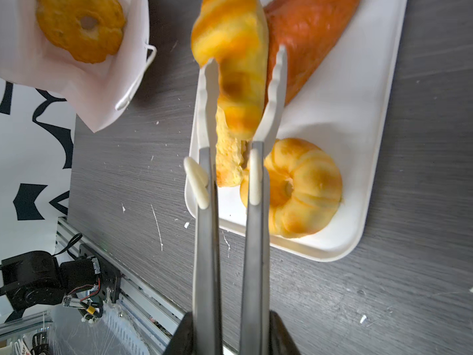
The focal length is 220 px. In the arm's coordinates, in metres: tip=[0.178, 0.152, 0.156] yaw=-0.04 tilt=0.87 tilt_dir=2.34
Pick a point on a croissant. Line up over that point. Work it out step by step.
Croissant: at (234, 36)
Going straight down, the gripper lands at: (331, 264)
Error right in the image ≈ -0.041 m
Error up in the image ≈ 0.176 m
Image right, in the arm's axes = (cos(yaw), sin(yaw)) = (cos(-0.04), sin(-0.04)) = (0.999, -0.040)
Image up, in the arm's axes = (-sin(yaw), cos(yaw)) = (0.040, 0.999)
Move = error right × image right + error up × image up = -0.041 × (0.999, -0.040) + 0.176 × (0.040, 0.999) = (-0.034, 0.177) m
New position = tip + move = (0.178, 0.152) + (-0.034, 0.177) = (0.144, 0.329) m
Distance to move = √((-0.034)² + 0.177²) = 0.180 m
Lined up already (within 0.02 m)? 0.180 ≥ 0.02, so no
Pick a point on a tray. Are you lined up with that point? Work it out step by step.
Tray: at (357, 132)
Going straight down, the gripper lands at: (331, 264)
Error right in the image ≈ 0.028 m
Error up in the image ≈ 0.110 m
Image right, in the arm's axes = (cos(yaw), sin(yaw)) = (cos(-0.04), sin(-0.04)) = (0.999, -0.040)
Image up, in the arm's axes = (-sin(yaw), cos(yaw)) = (0.040, 0.999)
Move = error right × image right + error up × image up = 0.028 × (0.999, -0.040) + 0.110 × (0.040, 0.999) = (0.032, 0.109) m
New position = tip + move = (0.178, 0.152) + (0.032, 0.109) = (0.210, 0.261) m
Distance to move = √(0.032² + 0.109²) = 0.114 m
Lined up (within 0.02 m)? 0.114 ≥ 0.02, so no
